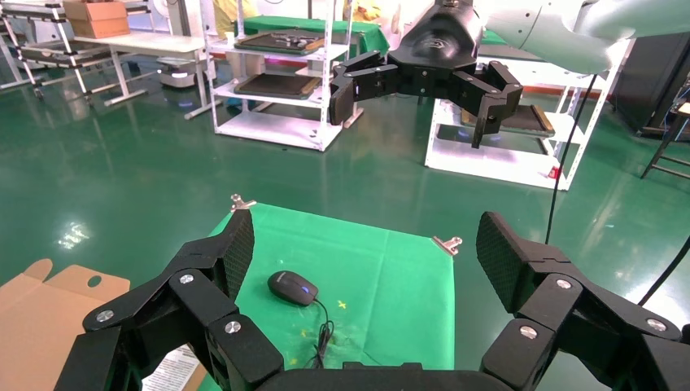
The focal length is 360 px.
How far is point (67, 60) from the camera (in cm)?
277.1
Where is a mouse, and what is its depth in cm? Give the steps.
Location: (290, 287)
Edges: (270, 277), (314, 298)
Span in pixels = √((314 - 270)² + (298 - 277)²) = 49 px
Physical span ≈ 9.6 cm
Depth = focal length × physical span / span in pixels = 360 × 9.6 / 49 = 70.5 cm
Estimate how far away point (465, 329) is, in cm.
141.2
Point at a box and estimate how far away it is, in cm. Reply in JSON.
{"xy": [97, 19], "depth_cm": 270.6}
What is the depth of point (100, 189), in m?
2.08
